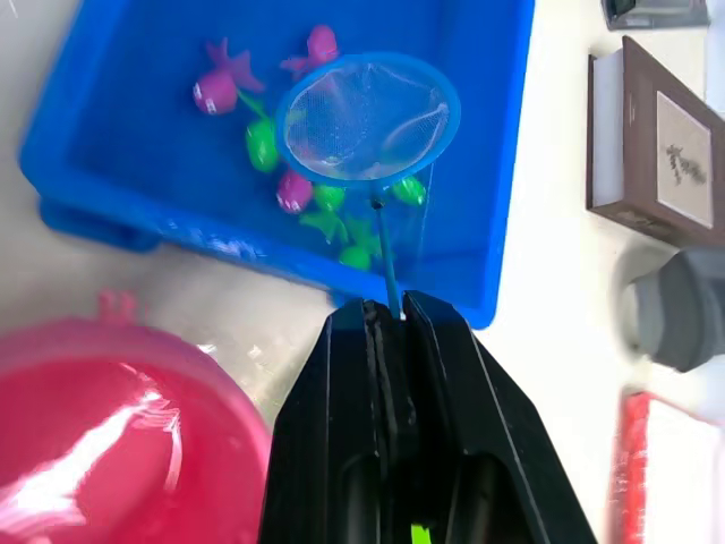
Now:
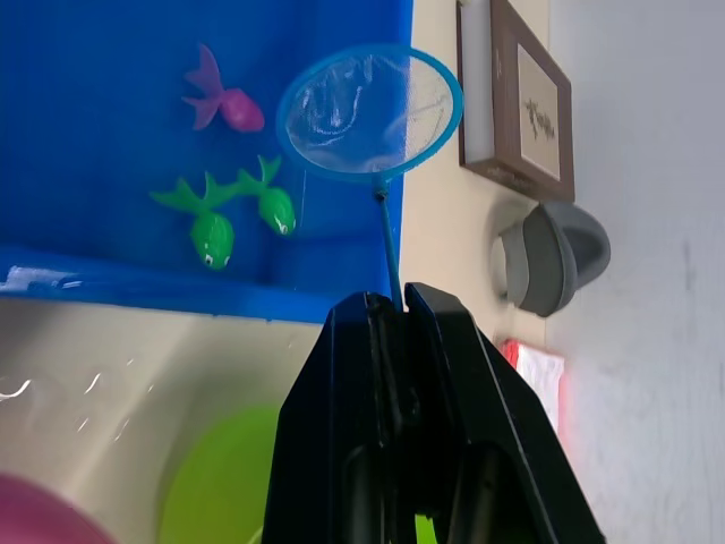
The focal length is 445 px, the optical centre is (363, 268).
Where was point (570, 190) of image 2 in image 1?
[722, 239]
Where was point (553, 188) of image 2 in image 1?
[701, 236]
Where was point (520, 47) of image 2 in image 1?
[660, 93]
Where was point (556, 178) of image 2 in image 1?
[707, 225]
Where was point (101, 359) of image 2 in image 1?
[259, 332]
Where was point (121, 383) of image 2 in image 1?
[271, 354]
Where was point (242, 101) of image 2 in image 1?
hidden
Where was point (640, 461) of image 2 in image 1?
out of view
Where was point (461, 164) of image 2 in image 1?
[588, 208]
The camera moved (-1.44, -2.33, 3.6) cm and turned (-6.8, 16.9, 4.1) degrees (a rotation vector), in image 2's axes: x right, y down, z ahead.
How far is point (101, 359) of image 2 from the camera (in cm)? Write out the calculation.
Same point in image 1: (259, 332)
Lens distortion: small
Without the rotation = (259, 332) rotated by (6.8, -16.9, -4.1) degrees = (112, 296)
Parallax in y = 296 - 359 = -63 px
Pixels from centre = 296 - 268 = 28 px
Depth = (focal length · move down - pixels from centre · move ahead) / parallax = (445 · (-2.33) - 28 · 3.6) / (-63) = (-1036.85 - 100.8) / (-63) = -1137.65 / (-63) = 18.1 cm
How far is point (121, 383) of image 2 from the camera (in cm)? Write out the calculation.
Same point in image 1: (271, 354)
Lens distortion: small
Without the rotation = (271, 354) rotated by (6.8, -16.9, -4.1) degrees = (129, 318)
Parallax in y = 318 - 383 = -65 px
Pixels from centre = 318 - 268 = 50 px
Depth = (focal length · move down - pixels from centre · move ahead) / parallax = (445 · (-2.33) - 50 · 3.6) / (-65) = (-1036.85 - 180) / (-65) = -1216.85 / (-65) = 18.7 cm
